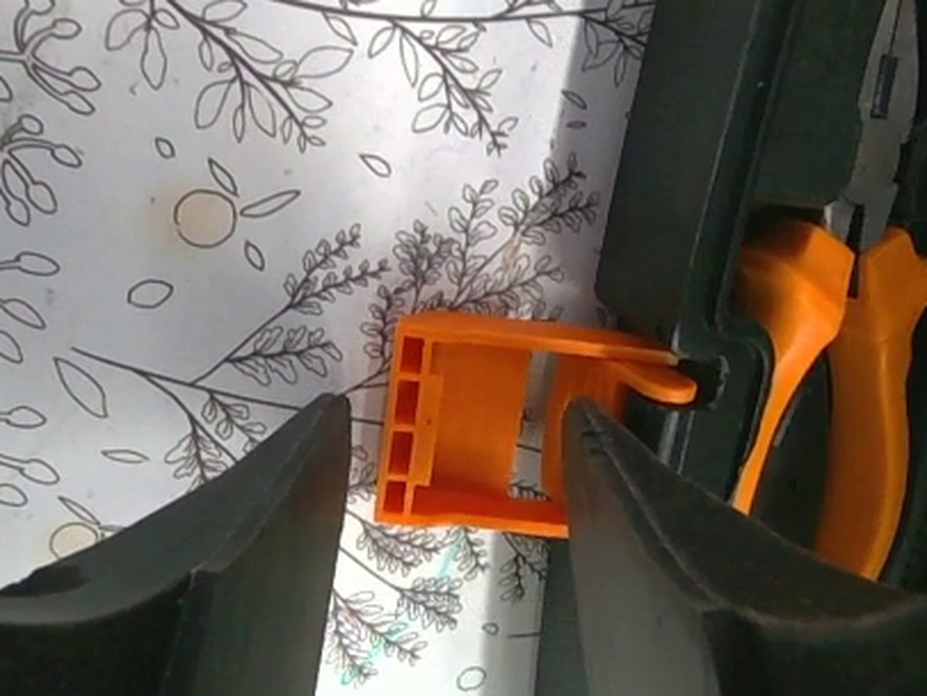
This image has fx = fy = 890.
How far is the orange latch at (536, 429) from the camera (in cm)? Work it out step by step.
Actual span ≈ 3.7 cm
Endpoints: (526, 532), (548, 323)
Span in pixels = √((548 − 526)² + (532 − 323)²) = 210 px
Distance = focal length × actual span / span in pixels = 890 × 3.7 / 210 = 15.7 cm
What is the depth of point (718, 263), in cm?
13.2
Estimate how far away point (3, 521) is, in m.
0.130
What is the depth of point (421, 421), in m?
0.146
